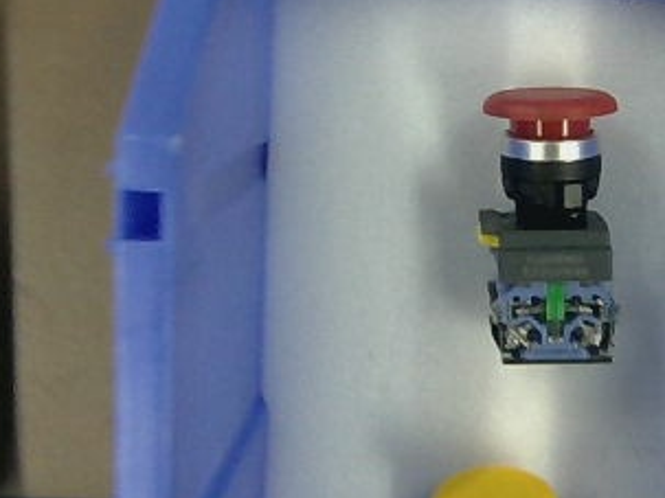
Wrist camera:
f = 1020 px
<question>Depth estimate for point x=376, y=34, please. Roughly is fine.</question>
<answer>About 31 cm.</answer>
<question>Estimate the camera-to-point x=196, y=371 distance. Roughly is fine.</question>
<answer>Estimated at 24 cm.</answer>
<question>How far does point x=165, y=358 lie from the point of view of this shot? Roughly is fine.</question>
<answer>Roughly 22 cm.</answer>
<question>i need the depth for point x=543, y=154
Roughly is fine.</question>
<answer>Approximately 28 cm.</answer>
